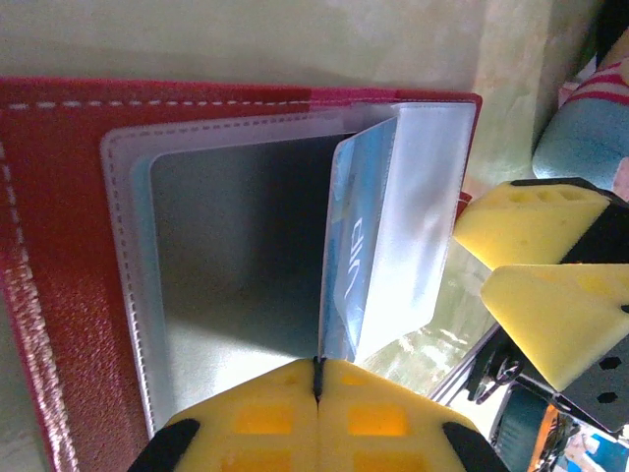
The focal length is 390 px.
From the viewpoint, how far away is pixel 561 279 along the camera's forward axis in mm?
123

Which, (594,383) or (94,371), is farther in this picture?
(594,383)

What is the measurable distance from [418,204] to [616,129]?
155 mm

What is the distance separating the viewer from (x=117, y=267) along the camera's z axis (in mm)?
71

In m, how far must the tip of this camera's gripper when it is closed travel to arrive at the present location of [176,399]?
0.04

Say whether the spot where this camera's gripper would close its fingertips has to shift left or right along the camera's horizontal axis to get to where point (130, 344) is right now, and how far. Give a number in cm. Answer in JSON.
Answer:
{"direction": "left", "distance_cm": 4.0}

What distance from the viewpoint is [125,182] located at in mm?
66

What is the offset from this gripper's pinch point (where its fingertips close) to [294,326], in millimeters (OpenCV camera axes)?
(-7, -1, 26)

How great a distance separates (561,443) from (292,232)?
0.93 metres

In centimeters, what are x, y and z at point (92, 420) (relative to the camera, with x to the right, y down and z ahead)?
(-4.7, 3.9, 8.0)

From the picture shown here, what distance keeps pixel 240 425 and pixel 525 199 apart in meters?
0.15

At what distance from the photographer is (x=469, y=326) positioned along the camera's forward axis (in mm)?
311

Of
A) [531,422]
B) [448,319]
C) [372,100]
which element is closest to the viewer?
[372,100]

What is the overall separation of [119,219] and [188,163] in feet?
0.05

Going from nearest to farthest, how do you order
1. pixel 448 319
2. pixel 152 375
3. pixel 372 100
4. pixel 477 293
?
pixel 152 375 → pixel 372 100 → pixel 448 319 → pixel 477 293

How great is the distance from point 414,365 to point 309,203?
17.3 cm

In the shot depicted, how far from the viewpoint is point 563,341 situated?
121mm

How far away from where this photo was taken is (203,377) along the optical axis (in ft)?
0.33

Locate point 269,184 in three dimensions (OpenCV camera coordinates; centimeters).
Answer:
(-1.1, -1.2, 9.2)

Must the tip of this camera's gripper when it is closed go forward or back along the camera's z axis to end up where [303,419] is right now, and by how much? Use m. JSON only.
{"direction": "back", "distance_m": 0.030}

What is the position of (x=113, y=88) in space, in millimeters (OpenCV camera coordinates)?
(-32, -23, 60)

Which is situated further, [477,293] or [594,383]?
[477,293]

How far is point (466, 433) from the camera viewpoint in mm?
60

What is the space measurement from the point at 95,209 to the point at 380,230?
85 millimetres

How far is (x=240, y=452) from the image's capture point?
0.06 meters

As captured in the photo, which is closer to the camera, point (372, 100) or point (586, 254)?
point (372, 100)

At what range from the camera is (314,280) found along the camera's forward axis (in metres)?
0.12
